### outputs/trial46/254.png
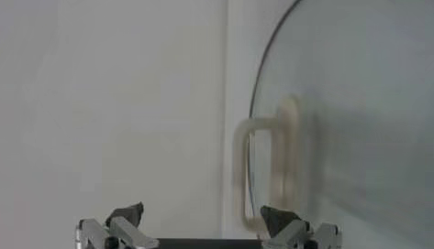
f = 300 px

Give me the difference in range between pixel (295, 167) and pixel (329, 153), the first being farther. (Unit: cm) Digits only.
5

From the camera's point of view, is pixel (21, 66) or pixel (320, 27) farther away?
pixel (21, 66)

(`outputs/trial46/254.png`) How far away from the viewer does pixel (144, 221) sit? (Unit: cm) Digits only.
50

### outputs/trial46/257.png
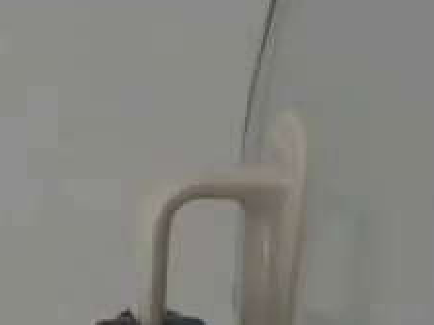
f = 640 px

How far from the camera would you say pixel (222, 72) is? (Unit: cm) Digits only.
52

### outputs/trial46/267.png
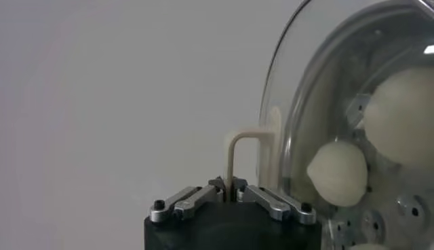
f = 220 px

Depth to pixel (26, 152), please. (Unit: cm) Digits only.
50

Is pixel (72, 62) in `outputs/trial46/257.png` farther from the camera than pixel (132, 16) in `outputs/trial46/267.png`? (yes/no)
yes

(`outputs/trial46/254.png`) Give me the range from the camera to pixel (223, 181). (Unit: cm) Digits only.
52

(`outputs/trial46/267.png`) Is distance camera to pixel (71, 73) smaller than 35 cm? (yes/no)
no

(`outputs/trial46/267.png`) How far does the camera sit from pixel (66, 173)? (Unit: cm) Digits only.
51

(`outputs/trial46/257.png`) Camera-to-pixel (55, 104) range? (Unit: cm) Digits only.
51

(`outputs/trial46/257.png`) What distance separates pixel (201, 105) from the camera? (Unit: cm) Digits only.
52

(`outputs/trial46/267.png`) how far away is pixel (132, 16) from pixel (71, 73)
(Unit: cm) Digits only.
17

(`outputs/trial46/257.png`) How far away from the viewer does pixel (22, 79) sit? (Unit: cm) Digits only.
51

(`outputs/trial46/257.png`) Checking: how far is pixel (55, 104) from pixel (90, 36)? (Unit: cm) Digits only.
6

